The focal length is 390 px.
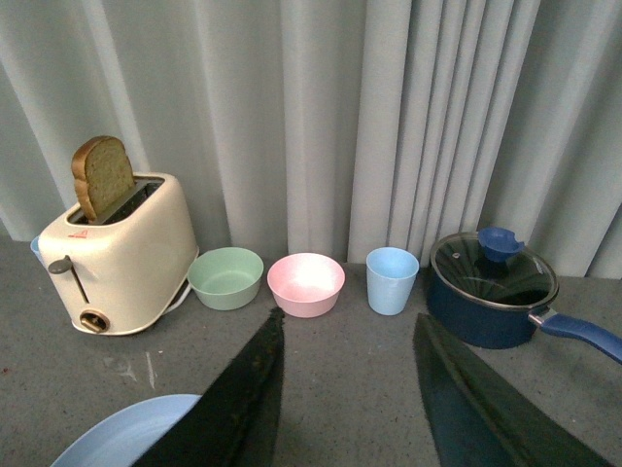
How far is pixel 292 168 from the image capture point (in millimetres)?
588

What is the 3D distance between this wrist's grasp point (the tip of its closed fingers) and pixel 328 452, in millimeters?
362

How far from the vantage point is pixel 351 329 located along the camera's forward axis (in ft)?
1.81

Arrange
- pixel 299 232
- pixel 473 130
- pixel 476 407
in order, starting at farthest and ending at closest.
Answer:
pixel 299 232 → pixel 473 130 → pixel 476 407

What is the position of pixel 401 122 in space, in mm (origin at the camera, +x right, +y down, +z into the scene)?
(123, -158, 525)

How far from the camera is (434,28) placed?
1.463 ft

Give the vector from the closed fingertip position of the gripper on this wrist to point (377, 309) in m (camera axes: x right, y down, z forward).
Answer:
(0.090, 0.084, 0.475)

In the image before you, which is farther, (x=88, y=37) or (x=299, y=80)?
(x=88, y=37)

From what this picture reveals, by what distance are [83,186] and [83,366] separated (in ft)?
0.77

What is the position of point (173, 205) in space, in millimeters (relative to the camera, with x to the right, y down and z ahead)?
(-207, -49, 580)

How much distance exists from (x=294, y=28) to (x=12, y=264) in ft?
2.06

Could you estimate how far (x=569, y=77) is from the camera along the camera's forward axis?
475mm

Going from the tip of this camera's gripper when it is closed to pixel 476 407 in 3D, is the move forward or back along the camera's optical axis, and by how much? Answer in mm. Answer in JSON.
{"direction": "back", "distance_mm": 30}

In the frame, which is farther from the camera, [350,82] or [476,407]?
[350,82]

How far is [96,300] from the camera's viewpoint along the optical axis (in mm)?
486

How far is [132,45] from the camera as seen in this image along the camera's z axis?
523 mm

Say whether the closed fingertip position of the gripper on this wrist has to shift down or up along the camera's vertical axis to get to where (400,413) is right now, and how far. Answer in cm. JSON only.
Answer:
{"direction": "down", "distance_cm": 17.8}

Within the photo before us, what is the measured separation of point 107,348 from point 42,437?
124 mm

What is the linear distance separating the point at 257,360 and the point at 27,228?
84.9 cm

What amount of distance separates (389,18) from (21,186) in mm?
677

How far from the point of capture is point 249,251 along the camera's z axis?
64.3 centimetres

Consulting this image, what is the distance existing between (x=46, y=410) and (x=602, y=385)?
67.2cm

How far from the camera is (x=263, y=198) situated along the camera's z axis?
2.137 ft

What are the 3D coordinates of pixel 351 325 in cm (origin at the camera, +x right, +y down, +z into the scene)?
(5.8, 12.6, 56.0)

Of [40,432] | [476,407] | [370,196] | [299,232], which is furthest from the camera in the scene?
[299,232]

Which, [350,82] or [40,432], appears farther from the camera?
[350,82]

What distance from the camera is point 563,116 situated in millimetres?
498
